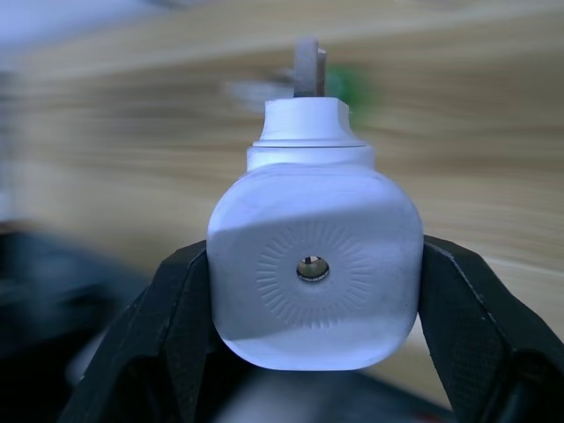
What depth would a depth sensor at the camera report for the heater at x=315, y=279 (millimetres)? A rough figure will do.
91 millimeters
is the spot at pixel x=298, y=250 closer than 190 millimeters to the camera
yes
Give the depth of the spot at pixel x=285, y=244 relative to the camera. (in millimetres) A rough figure will do.
87 millimeters
Measure how far the spot at pixel x=329, y=155 and the heater at x=315, y=279 are from each other. (in millimetres) A rough figure will do.
32 millimeters
Looking at this photo, what's the depth of the spot at pixel x=389, y=294 (millimetres)? A rough figure will do.
87 millimeters
Find the depth of the spot at pixel x=318, y=358. (in millimetres) A rough figure will do.
93 millimeters
What's the z-distance of the spot at pixel x=394, y=328 from the camera (millimetres)? A rough figure will do.
89 millimeters
